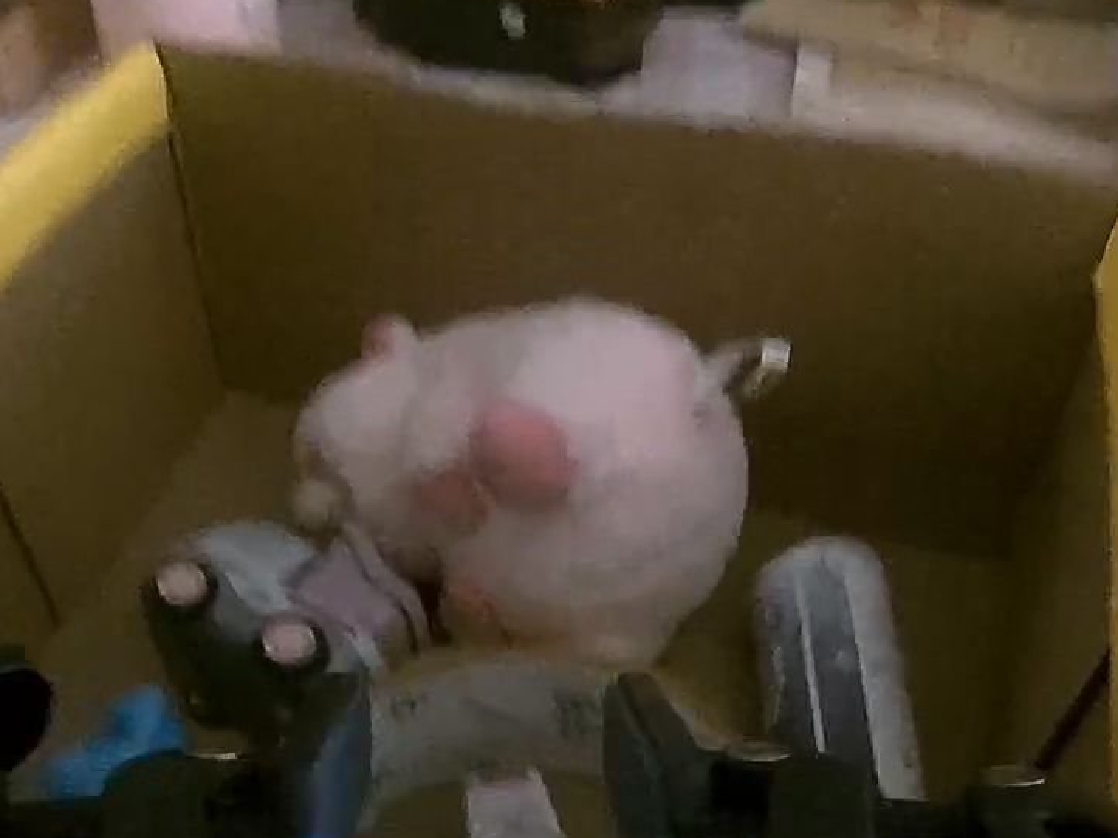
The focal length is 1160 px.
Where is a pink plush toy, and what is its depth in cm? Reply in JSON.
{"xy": [550, 462], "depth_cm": 22.3}
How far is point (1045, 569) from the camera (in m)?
0.23
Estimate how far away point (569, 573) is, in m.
0.23
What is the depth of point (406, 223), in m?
0.28
